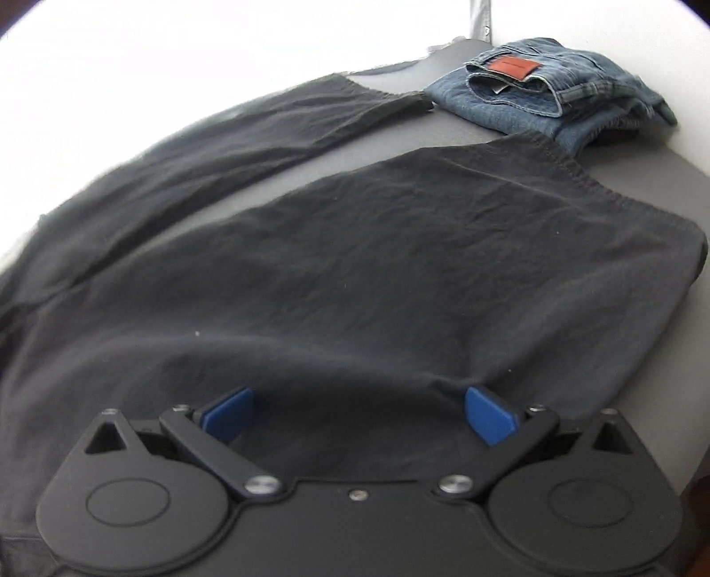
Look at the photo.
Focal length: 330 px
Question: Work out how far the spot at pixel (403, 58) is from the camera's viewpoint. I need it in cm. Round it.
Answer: 59 cm

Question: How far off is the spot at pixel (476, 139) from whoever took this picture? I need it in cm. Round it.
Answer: 34 cm

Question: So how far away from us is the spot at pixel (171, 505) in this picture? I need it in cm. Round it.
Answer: 4 cm

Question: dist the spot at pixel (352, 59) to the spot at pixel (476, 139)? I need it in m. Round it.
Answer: 0.41 m

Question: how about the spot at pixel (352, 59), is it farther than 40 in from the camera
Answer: Nope

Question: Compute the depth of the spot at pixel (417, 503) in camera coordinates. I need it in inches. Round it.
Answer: 2 in

